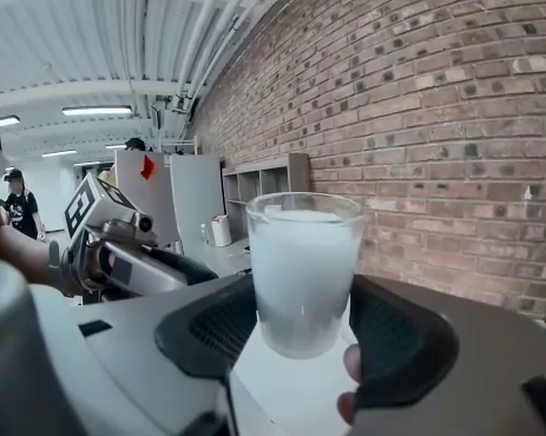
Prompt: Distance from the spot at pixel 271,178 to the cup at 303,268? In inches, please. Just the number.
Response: 39

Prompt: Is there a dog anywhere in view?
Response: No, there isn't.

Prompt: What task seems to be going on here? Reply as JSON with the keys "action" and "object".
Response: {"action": "holding between gripper jaws", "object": "clear-rimmed cup that looks whitish inside"}

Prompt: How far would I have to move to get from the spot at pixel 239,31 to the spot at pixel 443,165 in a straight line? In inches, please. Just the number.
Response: 76

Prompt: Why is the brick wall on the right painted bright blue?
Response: The brick wall isn't blue; its bricks are reddish-brown and tan.

